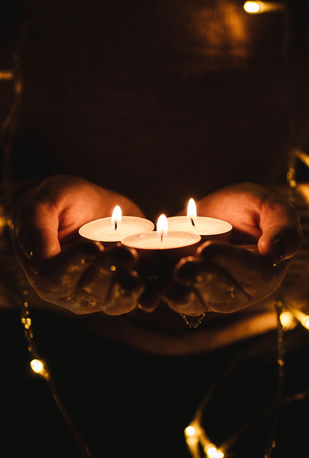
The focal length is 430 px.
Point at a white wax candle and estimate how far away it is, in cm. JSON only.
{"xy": [157, 242], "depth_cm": 20.7}
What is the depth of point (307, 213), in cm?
27.5
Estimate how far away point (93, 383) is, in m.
0.279
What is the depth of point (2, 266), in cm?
27.5
